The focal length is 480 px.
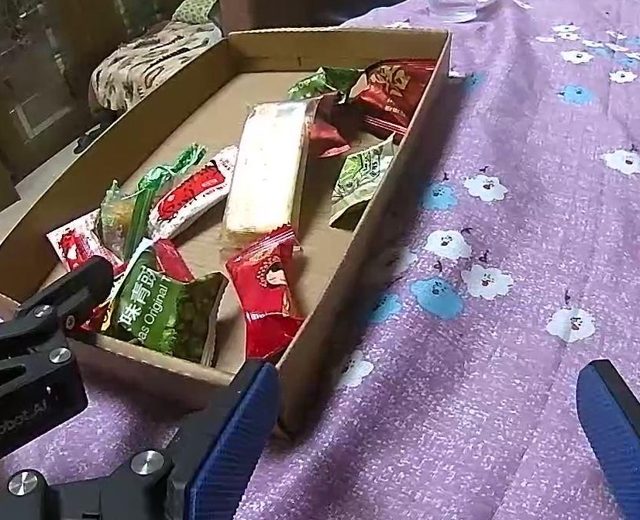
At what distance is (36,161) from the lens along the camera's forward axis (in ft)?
8.574

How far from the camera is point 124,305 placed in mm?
179

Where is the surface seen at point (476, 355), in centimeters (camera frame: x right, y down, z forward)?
(5.6, 3.5, 16.5)

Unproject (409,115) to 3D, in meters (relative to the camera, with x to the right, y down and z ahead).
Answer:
(0.054, -0.090, 0.282)

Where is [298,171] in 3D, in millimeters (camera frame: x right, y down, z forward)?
(-11, -43, 233)

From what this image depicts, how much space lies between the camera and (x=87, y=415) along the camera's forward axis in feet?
0.586

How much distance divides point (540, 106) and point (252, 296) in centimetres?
22.7

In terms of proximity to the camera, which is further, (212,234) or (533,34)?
(533,34)

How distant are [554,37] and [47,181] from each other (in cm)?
274.2

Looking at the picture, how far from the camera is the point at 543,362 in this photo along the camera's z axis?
15.7cm

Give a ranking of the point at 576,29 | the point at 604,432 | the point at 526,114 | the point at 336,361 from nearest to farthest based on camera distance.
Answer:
the point at 604,432 < the point at 336,361 < the point at 526,114 < the point at 576,29

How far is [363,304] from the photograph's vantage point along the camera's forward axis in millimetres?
187

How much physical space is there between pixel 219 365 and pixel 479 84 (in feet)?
0.810

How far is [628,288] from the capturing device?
6.55 inches

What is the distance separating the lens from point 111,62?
7.554 ft

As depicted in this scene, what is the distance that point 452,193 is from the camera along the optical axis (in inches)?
8.82

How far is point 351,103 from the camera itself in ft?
0.917

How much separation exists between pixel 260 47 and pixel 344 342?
0.308m

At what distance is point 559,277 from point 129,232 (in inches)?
8.29

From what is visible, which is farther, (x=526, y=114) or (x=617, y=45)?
(x=617, y=45)

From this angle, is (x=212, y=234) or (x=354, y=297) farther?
(x=212, y=234)

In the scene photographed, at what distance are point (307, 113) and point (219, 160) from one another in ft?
0.200

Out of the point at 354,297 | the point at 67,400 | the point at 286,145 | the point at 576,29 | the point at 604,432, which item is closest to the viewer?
the point at 604,432
